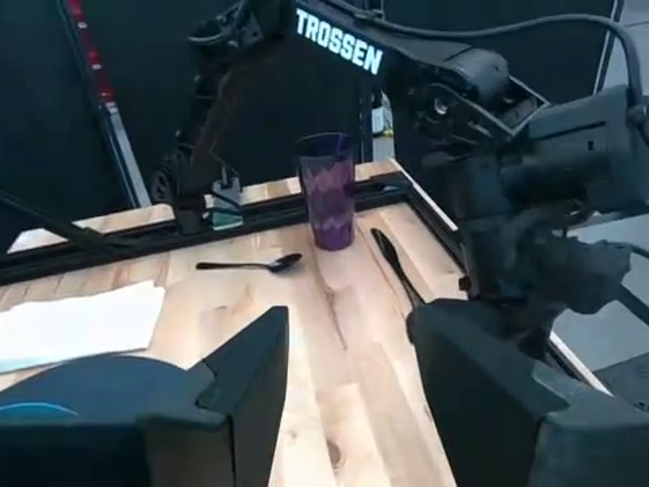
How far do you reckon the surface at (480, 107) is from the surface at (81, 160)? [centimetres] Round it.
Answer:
They're about 139 centimetres apart.
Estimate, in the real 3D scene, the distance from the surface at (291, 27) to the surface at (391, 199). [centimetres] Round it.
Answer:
About 42 centimetres apart.
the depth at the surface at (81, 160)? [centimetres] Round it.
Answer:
The surface at (81, 160) sits about 137 centimetres away.
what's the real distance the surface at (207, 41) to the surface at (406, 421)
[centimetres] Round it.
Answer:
approx 41 centimetres
